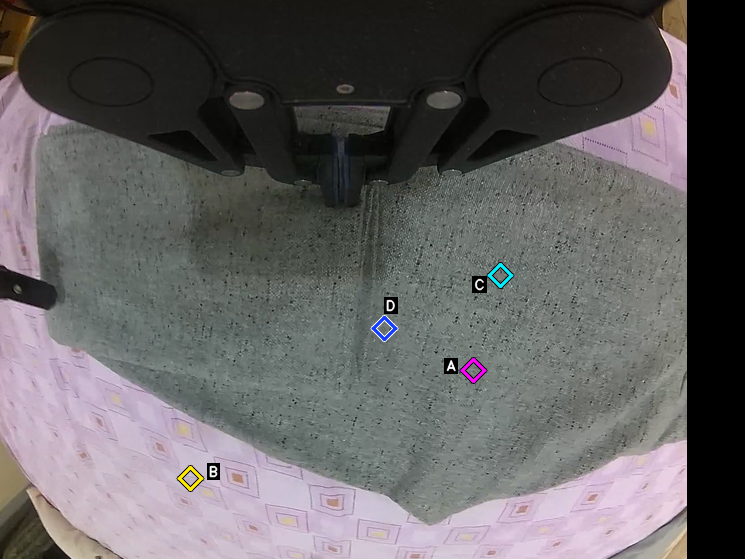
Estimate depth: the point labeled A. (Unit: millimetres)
Roughly 139 millimetres.
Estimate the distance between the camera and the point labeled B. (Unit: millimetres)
214 millimetres, roughly.
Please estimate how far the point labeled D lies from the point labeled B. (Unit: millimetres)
It's about 209 millimetres.
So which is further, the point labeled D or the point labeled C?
I think the point labeled D.
